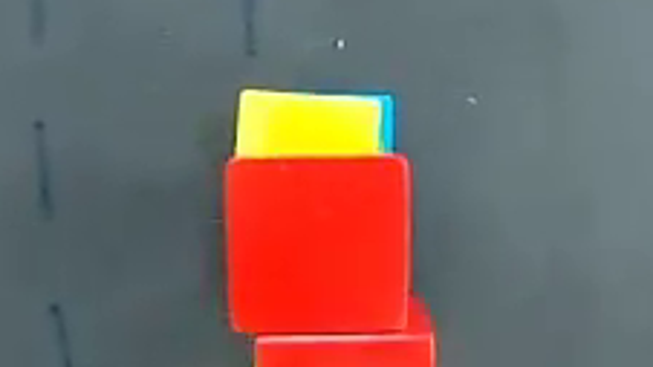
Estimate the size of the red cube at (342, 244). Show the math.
Physical span ~ 3.0 cm
Edge pixels: (226, 244), (408, 244)
Apparent span = 408 - 226 = 182 px
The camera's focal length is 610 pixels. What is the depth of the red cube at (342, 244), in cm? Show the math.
Distance = focal length * physical span / apparent span = 610 * 3.0 / 182 = 10.1 cm
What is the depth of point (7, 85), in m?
0.210
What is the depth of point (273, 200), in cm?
9.6
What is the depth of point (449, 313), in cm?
22.1
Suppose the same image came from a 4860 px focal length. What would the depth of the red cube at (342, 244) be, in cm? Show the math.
Distance = focal length * physical span / apparent span = 4860 * 3.0 / 182 = 80.1 cm
